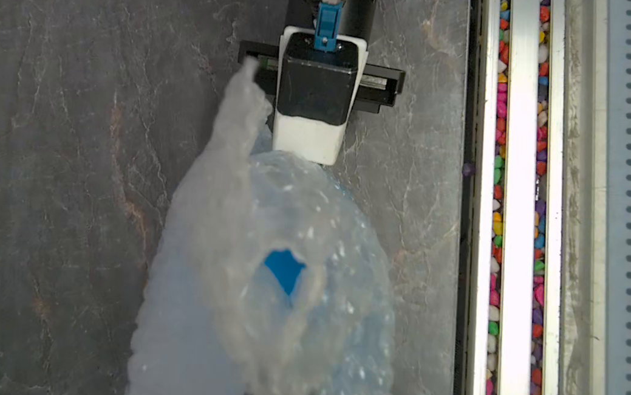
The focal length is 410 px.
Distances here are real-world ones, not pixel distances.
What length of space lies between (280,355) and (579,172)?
0.323 meters

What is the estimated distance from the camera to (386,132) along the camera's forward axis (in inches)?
13.19

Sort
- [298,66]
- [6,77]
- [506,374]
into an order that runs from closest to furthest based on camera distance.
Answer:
[298,66] → [506,374] → [6,77]

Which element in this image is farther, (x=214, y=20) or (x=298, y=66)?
(x=214, y=20)

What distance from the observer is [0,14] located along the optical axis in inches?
13.90

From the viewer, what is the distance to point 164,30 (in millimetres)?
346

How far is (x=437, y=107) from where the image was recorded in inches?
13.16

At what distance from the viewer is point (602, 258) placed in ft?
1.072

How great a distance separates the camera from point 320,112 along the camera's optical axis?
0.175 meters

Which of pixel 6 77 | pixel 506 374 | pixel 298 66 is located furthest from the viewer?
pixel 6 77

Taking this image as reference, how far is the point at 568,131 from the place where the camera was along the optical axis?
331mm

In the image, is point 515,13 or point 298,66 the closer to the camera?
point 298,66

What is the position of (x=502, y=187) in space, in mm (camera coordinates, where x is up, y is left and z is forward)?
(9, -143, 338)

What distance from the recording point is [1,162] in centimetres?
34.6

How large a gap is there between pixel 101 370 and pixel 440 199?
305mm

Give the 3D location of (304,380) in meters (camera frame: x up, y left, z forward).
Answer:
(-0.033, 0.003, 0.083)

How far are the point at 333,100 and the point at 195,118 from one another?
0.665ft

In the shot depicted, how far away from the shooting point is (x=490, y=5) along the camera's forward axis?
0.338 meters

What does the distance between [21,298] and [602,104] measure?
1.628 feet

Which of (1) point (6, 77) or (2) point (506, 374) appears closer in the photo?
(2) point (506, 374)

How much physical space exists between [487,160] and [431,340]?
0.136 meters

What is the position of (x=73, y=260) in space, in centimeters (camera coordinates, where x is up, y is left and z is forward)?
(-5.1, 21.1, 34.0)

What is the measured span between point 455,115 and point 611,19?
0.446ft
